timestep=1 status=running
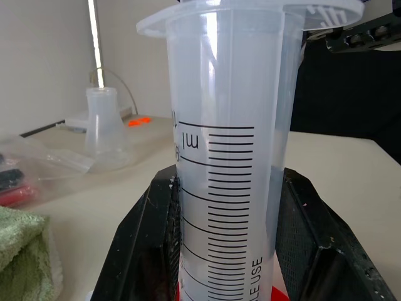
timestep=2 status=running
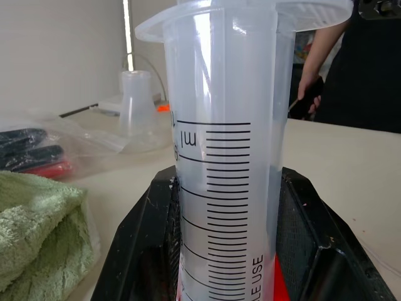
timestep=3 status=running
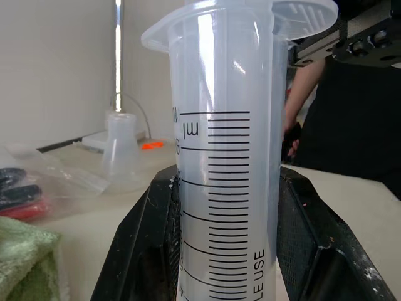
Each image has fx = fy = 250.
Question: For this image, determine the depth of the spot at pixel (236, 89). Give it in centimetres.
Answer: 7.0

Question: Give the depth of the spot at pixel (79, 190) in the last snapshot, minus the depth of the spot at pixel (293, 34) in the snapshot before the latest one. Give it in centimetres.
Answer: 30.2

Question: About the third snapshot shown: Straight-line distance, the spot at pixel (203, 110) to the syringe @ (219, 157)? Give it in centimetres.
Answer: 1.5

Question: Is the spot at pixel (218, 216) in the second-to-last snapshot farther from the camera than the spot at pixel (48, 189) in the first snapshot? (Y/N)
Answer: N

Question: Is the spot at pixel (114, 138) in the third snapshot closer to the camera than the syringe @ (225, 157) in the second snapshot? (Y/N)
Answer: N

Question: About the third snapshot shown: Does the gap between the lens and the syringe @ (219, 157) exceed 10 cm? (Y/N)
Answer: N

